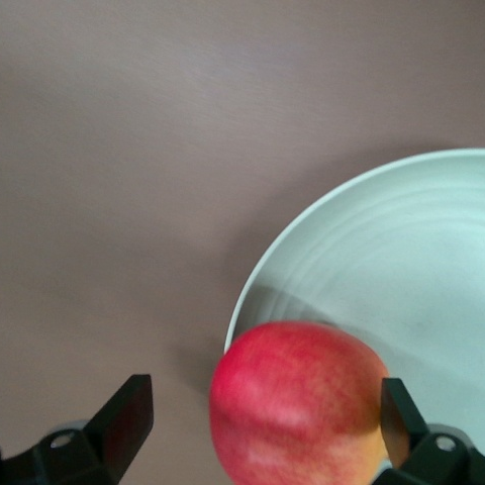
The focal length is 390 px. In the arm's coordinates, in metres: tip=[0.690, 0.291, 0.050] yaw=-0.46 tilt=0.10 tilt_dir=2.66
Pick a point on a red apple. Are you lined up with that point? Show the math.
Red apple: at (297, 404)
Spot straight below the gripper: (269, 386)
Offset right in the image ~ 0.013 m
Offset up in the image ~ 0.002 m
Image right, in the arm's axes = (cos(yaw), sin(yaw)) = (cos(-0.46), sin(-0.46)) = (0.896, -0.444)
Image up, in the arm's axes = (-sin(yaw), cos(yaw)) = (0.444, 0.896)
Move = offset right * image right + offset up * image up = 0.013 * (0.896, -0.444) + 0.002 * (0.444, 0.896) = (0.013, -0.004) m
New position = tip + move = (0.690, 0.291) + (0.013, -0.004) = (0.703, 0.287) m
Distance to move = sqrt(0.013**2 + (-0.004)**2) = 0.014 m
Lined up (within 0.02 m)? 0.014 < 0.02, so yes
